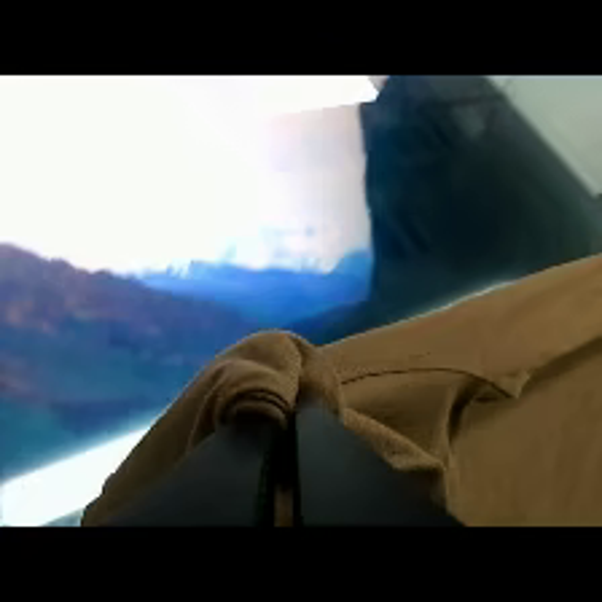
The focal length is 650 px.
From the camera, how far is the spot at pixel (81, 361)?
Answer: 585 millimetres
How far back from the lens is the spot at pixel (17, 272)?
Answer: 607 millimetres
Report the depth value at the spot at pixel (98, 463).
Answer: 540 millimetres
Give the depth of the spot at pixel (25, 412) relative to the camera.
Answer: 543 millimetres
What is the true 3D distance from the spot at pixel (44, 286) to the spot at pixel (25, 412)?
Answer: 128 millimetres
